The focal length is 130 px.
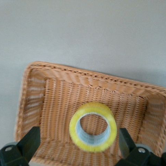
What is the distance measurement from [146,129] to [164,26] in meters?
0.264

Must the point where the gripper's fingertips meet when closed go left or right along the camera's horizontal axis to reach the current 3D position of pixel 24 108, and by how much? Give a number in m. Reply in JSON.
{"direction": "left", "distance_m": 0.136}

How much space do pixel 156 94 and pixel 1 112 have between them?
1.373 ft

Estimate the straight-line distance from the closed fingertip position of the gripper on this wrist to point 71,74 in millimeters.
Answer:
171

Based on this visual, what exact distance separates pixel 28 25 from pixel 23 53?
7.7cm

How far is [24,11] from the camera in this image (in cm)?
36.7

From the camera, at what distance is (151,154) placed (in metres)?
0.100

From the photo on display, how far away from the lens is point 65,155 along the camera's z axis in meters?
0.347

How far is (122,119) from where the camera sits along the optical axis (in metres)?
0.353

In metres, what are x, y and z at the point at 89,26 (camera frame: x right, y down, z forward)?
(0.017, -0.146, 0.350)

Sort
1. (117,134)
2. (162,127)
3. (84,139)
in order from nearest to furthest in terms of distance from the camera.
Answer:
1. (162,127)
2. (84,139)
3. (117,134)

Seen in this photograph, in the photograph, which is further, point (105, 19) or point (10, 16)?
point (10, 16)

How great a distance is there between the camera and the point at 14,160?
8.7 cm

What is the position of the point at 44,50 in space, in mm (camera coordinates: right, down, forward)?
(-104, -87, 367)

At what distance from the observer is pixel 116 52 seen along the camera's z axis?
1.135 ft

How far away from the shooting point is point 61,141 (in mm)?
378

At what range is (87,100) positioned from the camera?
36.0 centimetres

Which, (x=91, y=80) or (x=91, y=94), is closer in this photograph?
(x=91, y=80)

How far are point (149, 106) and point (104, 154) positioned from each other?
18.0 centimetres

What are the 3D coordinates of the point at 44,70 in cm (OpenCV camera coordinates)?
(-9.1, -3.0, 32.0)

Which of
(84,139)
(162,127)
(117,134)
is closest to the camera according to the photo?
(162,127)

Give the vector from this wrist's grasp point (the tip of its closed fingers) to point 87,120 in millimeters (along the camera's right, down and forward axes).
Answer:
(16, 39, 202)

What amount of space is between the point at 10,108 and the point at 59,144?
0.570ft

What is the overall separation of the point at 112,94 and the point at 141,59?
117 mm

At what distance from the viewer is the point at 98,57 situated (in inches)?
13.86

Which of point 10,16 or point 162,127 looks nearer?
point 162,127

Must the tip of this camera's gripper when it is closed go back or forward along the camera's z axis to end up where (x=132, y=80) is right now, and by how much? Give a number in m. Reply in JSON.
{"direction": "forward", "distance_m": 0.120}
